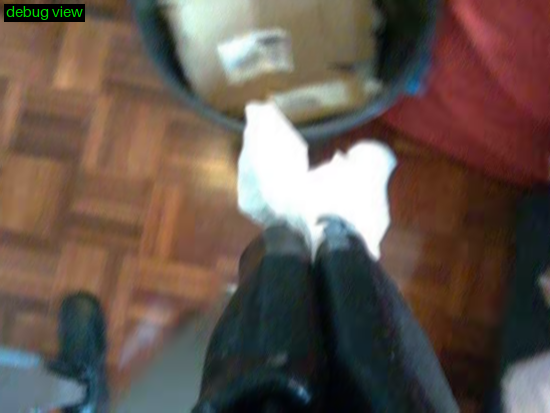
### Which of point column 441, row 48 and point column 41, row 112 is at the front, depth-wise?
point column 441, row 48

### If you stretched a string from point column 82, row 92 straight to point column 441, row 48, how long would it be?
55.7 centimetres

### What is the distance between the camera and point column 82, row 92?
67.7 centimetres

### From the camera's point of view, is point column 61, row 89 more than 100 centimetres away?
no

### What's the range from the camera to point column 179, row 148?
66.0 centimetres

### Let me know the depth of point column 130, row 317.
64.8 centimetres

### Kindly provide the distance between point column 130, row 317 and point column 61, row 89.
39.1 centimetres

